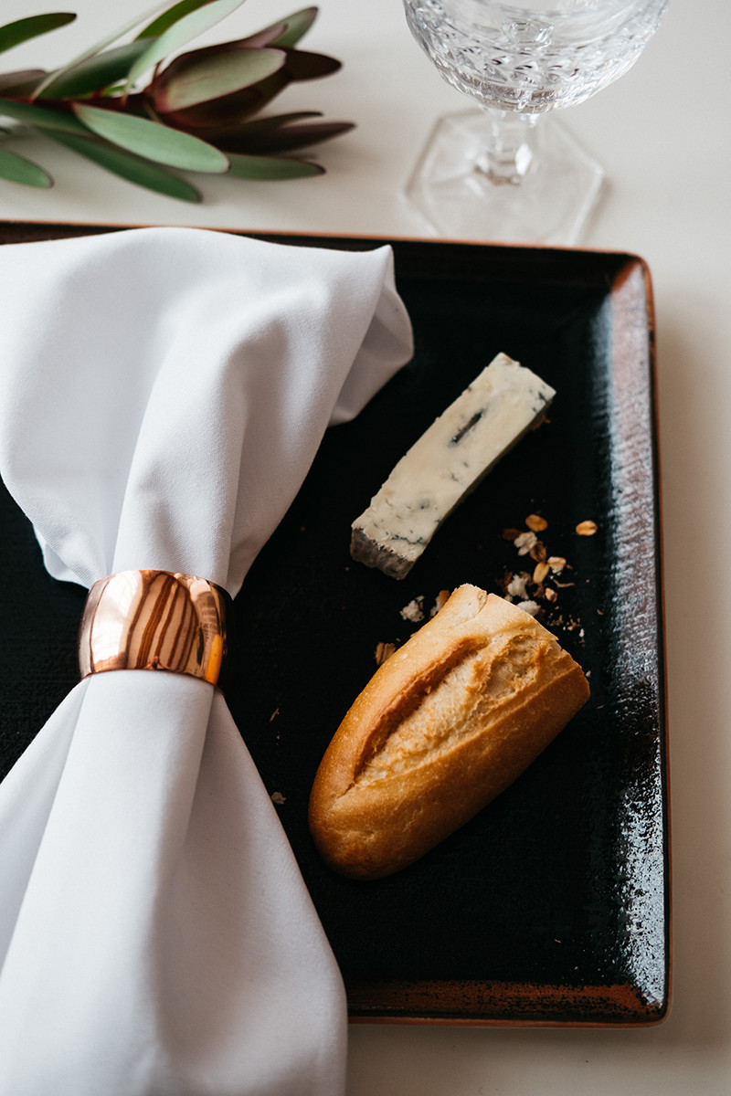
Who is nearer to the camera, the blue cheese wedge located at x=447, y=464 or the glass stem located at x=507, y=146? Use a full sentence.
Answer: The blue cheese wedge located at x=447, y=464 and the glass stem located at x=507, y=146 differ in depth, and the closer of them is the blue cheese wedge.
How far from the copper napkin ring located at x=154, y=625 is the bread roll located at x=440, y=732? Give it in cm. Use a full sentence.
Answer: The bread roll located at x=440, y=732 and the copper napkin ring located at x=154, y=625 are 8.4 cm apart.
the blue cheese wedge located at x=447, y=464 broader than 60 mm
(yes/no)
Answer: No
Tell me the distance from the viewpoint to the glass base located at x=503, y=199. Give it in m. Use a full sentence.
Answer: The glass base located at x=503, y=199 lies at roughly 0.438 m from the camera.
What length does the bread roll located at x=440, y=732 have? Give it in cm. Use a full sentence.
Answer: At its longest, the bread roll located at x=440, y=732 measures roughly 8.9 cm.
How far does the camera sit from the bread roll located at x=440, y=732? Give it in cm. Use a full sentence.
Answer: The bread roll located at x=440, y=732 is at a depth of 32.3 cm.
